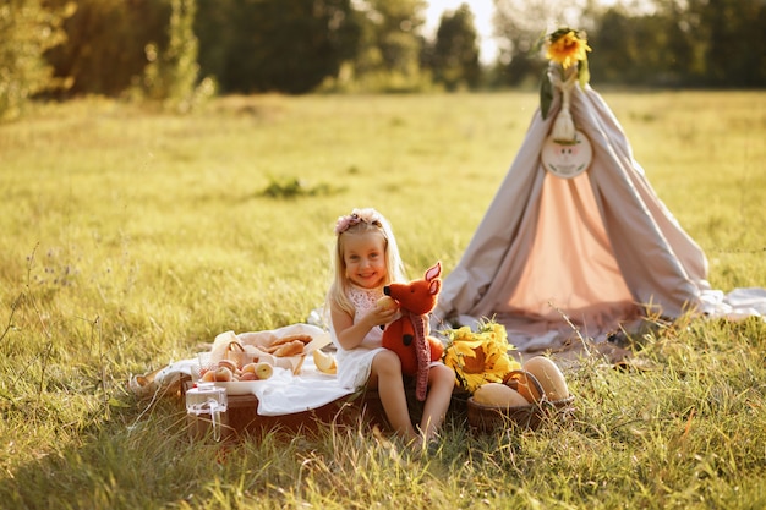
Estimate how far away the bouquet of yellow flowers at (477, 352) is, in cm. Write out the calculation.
Opposite edges: (446, 365), (510, 343)
True span: about 26.8 cm
Span in the image = sqrt((510 - 446)^2 + (365 - 343)^2) = 68 px
Focal length: about 910 px
Depth = focal length * true span / span in the image = 910 * 26.8 / 68 = 358.6 cm
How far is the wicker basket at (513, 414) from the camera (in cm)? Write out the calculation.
Opposite edges: (467, 419), (573, 398)
True span: about 39.7 cm
Span in the image = sqrt((573 - 467)^2 + (419 - 398)^2) = 108 px
Depth = focal length * true span / span in the image = 910 * 39.7 / 108 = 334.5 cm
